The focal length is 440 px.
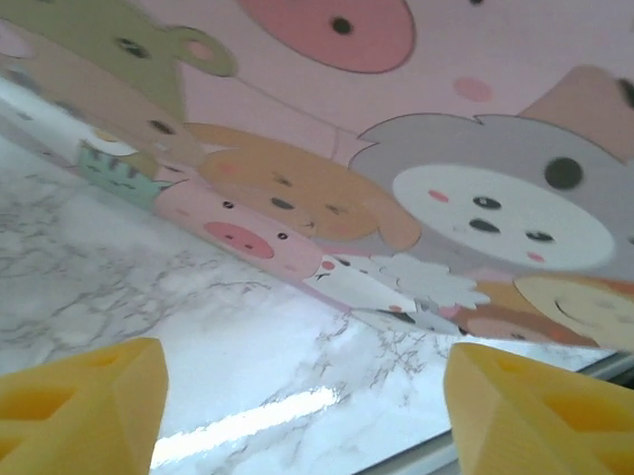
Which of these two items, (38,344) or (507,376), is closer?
(507,376)

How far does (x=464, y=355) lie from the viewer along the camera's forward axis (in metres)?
0.088

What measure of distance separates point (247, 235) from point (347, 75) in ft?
0.353

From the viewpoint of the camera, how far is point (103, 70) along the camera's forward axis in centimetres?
9.4

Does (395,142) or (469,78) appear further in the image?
(395,142)

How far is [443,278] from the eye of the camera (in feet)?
0.469

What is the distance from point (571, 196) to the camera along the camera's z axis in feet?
0.259

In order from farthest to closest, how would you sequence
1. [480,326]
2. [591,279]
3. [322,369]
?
[322,369] → [480,326] → [591,279]

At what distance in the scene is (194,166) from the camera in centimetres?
12.6

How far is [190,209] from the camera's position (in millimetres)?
164

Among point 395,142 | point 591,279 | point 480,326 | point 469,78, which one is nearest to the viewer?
point 469,78

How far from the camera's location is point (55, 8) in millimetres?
79

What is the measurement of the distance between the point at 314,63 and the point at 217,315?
0.152 meters

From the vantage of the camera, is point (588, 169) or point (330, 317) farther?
point (330, 317)

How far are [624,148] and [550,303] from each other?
79mm

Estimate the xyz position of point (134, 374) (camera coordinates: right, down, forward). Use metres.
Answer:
(-0.034, 0.025, 0.081)

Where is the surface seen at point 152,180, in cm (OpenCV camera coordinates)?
(-5.7, -2.0, 15.0)

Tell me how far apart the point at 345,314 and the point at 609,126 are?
0.185 m

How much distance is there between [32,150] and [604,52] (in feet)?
0.602

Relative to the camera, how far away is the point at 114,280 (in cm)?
17.9

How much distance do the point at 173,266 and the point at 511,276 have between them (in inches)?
5.36

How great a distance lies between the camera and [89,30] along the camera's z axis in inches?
3.24

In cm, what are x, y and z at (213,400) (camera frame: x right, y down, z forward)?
(-4.6, 7.2, 19.5)
